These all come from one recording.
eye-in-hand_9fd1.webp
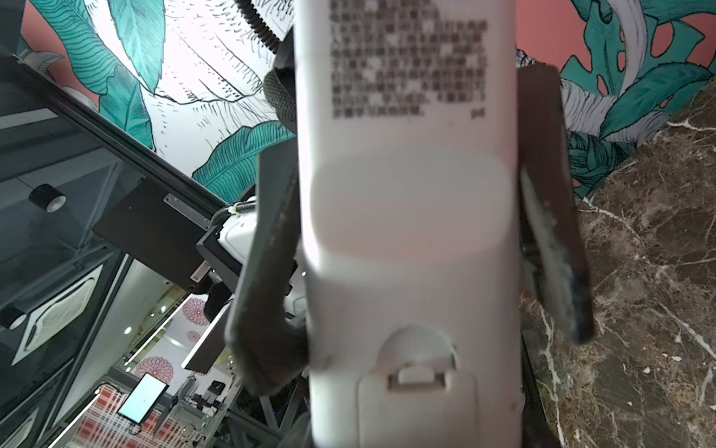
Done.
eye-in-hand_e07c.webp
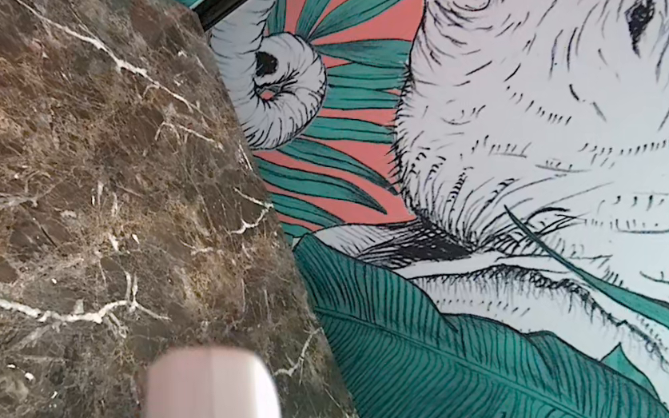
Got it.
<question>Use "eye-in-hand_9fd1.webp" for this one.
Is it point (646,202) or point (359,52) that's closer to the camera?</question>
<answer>Point (359,52)</answer>
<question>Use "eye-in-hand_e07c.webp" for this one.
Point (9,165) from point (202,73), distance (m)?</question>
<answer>0.433 m</answer>
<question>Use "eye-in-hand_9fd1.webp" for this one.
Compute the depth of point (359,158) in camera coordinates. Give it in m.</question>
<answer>0.071 m</answer>
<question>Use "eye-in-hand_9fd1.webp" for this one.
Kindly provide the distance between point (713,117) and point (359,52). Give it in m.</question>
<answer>0.614 m</answer>
